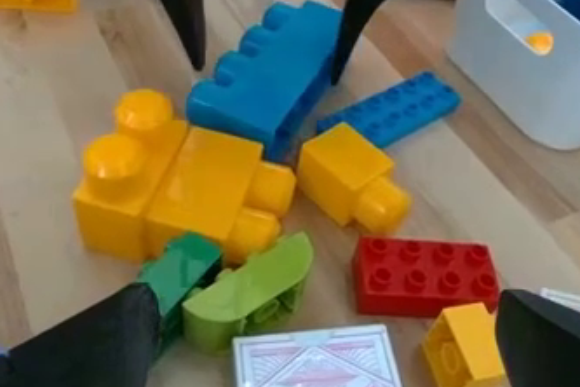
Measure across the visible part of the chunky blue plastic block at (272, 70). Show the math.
True size ≈ 5.8 cm
Opposite edges: (237, 49), (319, 98)
Size in the image = √((319 - 237)² + (98 - 49)²) = 96 px
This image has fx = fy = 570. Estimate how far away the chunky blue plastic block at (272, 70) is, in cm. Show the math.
Depth = focal length · true size / size in the image = 570 · 5.8 / 96 = 34.4 cm
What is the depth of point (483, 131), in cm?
35.9
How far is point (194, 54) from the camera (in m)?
0.340
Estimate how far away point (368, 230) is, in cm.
29.8
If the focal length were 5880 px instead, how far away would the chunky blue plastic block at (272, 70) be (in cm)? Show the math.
Depth = focal length · true size / size in the image = 5880 · 5.8 / 96 = 355.2 cm
